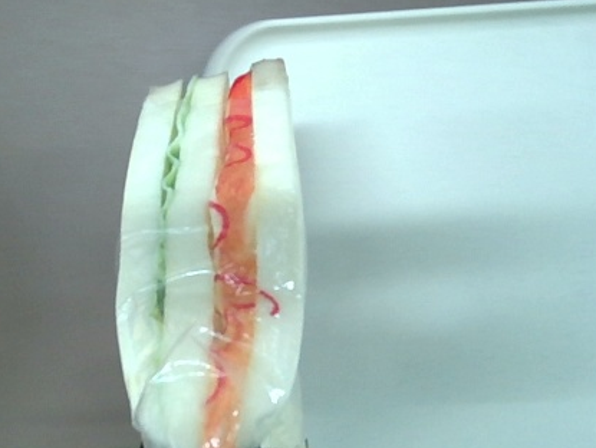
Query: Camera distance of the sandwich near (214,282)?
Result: Roughly 5.3 inches.
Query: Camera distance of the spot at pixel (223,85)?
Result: Roughly 7.1 inches.
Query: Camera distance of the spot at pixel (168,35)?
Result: Roughly 10.9 inches.
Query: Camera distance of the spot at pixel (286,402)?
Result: Roughly 5.0 inches.
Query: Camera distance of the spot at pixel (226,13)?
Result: Roughly 10.8 inches.
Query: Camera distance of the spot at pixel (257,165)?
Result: Roughly 6.1 inches.
